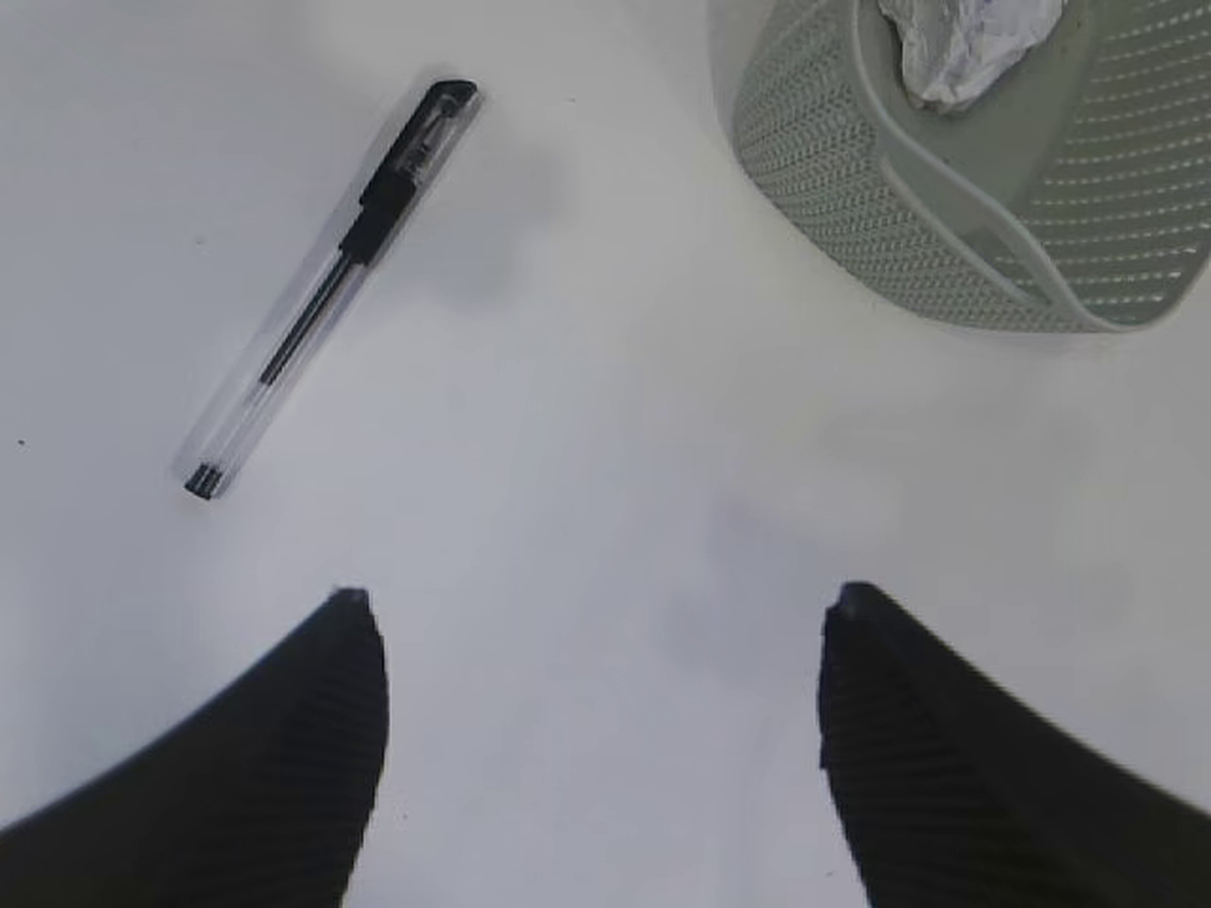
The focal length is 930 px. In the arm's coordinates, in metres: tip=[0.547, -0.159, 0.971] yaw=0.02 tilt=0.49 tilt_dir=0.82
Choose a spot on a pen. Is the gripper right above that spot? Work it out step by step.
Pen: at (332, 286)
Spot straight below the gripper: (388, 454)
Gap right in the image ≈ -0.016 m
Gap up in the image ≈ 0.052 m
Image right, in the arm's axes = (cos(yaw), sin(yaw)) = (cos(0.02), sin(0.02)) = (1.000, 0.020)
Image up, in the arm's axes = (-sin(yaw), cos(yaw)) = (-0.020, 1.000)
Move = gap right · image right + gap up · image up = -0.016 · (1.000, 0.020) + 0.052 · (-0.020, 1.000) = (-0.017, 0.052) m
Goal = tip + move = (0.547, -0.159) + (-0.017, 0.052) = (0.530, -0.107) m
Length of the move = √((-0.017)² + 0.052²) = 0.055 m
Lined up (within 0.02 m)? 0.055 ≥ 0.02, so no
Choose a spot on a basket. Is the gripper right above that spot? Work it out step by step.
Basket: at (948, 209)
Spot straight below the gripper: (388, 454)
Gap right in the image ≈ 0.144 m
Gap up in the image ≈ 0.071 m
Image right, in the arm's axes = (cos(yaw), sin(yaw)) = (cos(0.02), sin(0.02)) = (1.000, 0.020)
Image up, in the arm's axes = (-sin(yaw), cos(yaw)) = (-0.020, 1.000)
Move = gap right · image right + gap up · image up = 0.144 · (1.000, 0.020) + 0.071 · (-0.020, 1.000) = (0.143, 0.074) m
Goal = tip + move = (0.547, -0.159) + (0.143, 0.074) = (0.690, -0.085) m
Length of the move = √(0.143² + 0.074²) = 0.161 m
Lined up (within 0.02 m)? 0.161 ≥ 0.02, so no
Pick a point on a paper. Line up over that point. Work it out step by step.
Paper: at (967, 40)
Spot straight below the gripper: (388, 454)
Gap right in the image ≈ 0.211 m
Gap up in the image ≈ 0.144 m
Image right, in the arm's axes = (cos(yaw), sin(yaw)) = (cos(0.02), sin(0.02)) = (1.000, 0.020)
Image up, in the arm's axes = (-sin(yaw), cos(yaw)) = (-0.020, 1.000)
Move = gap right · image right + gap up · image up = 0.211 · (1.000, 0.020) + 0.144 · (-0.020, 1.000) = (0.208, 0.148) m
Goal = tip + move = (0.547, -0.159) + (0.208, 0.148) = (0.755, -0.011) m
Length of the move = √(0.208² + 0.148²) = 0.255 m
Lined up to begin with (within 0.02 m)? 0.255 ≥ 0.02, so no
